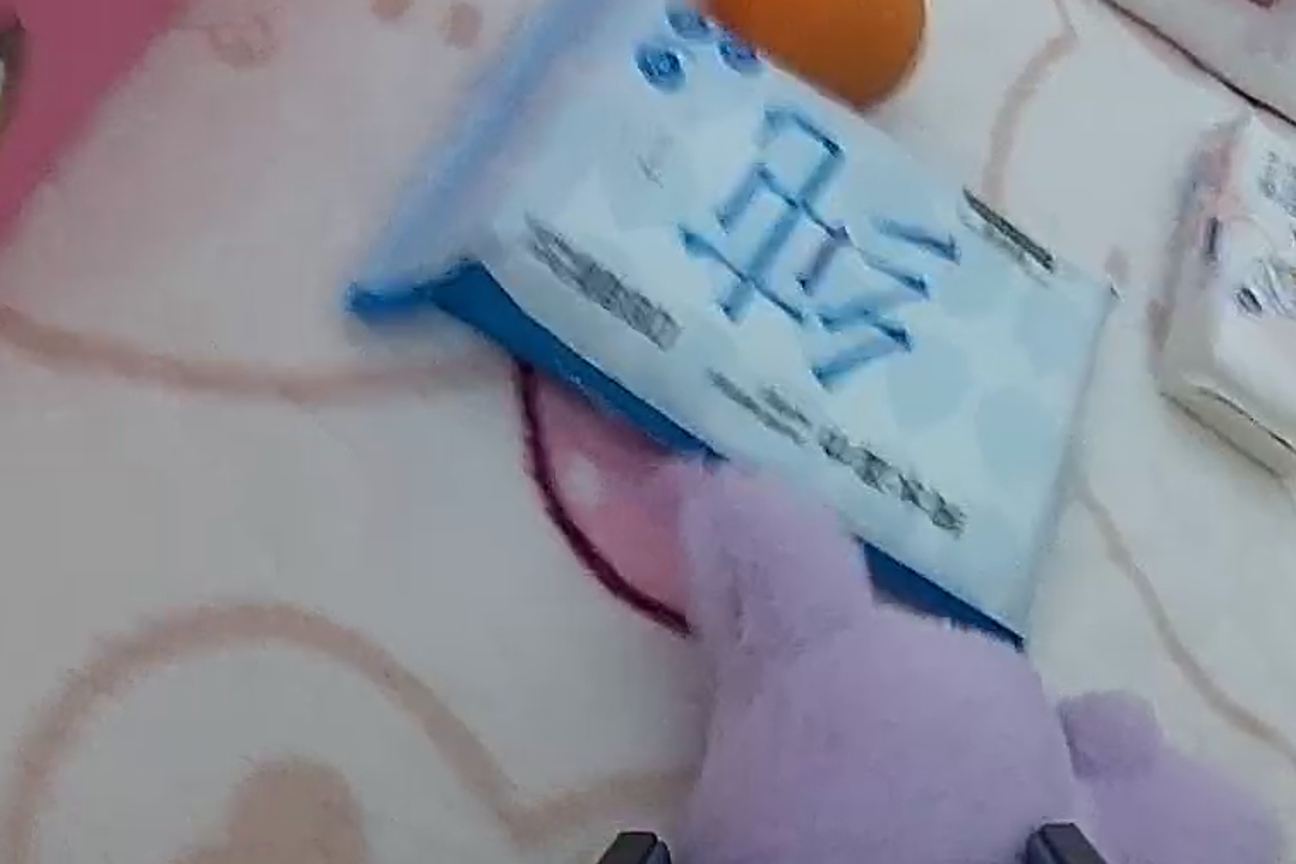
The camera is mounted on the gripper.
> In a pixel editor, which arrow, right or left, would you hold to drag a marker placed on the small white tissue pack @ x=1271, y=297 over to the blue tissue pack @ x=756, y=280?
Left.
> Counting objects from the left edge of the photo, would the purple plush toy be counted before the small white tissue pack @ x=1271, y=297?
Yes.
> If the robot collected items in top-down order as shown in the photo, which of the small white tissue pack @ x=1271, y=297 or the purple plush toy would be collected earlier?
The small white tissue pack.
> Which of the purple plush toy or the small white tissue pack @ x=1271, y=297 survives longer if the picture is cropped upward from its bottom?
The small white tissue pack.
